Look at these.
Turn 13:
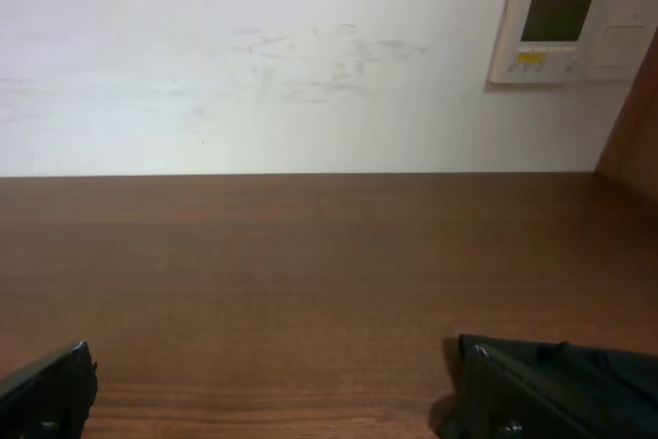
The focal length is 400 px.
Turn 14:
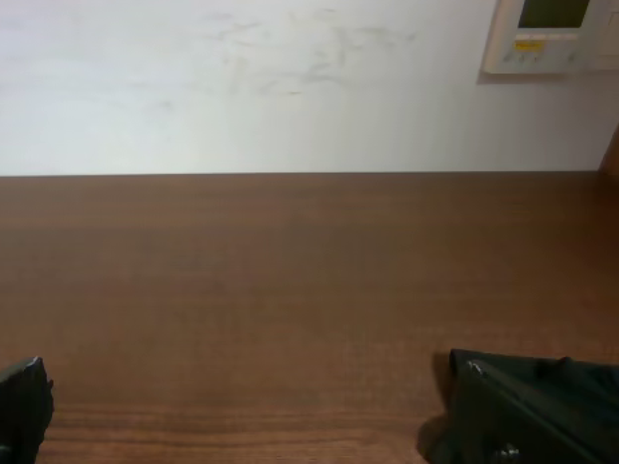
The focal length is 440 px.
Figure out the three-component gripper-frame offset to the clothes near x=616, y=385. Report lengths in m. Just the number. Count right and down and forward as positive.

[0.246, 0.150, 0.148]

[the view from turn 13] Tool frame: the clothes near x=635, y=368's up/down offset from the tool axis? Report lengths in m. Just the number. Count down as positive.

0.145

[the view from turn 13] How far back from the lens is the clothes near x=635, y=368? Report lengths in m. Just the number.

0.283

